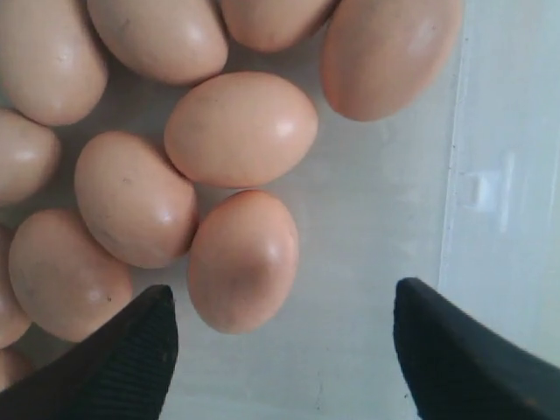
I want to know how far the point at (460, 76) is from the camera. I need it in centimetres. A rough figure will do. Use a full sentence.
The point at (460, 76) appears at a camera distance of 18cm.

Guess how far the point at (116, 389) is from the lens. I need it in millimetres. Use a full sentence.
The camera is separated from the point at (116, 389) by 83mm.

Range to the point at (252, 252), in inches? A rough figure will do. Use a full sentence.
The point at (252, 252) lies at roughly 6in from the camera.

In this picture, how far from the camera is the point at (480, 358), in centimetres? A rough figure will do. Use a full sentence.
The point at (480, 358) has a depth from the camera of 8cm.

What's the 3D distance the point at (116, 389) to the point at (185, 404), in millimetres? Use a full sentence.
The estimated distance from the point at (185, 404) to the point at (116, 389) is 152mm.

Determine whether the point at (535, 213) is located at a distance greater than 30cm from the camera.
Nope.

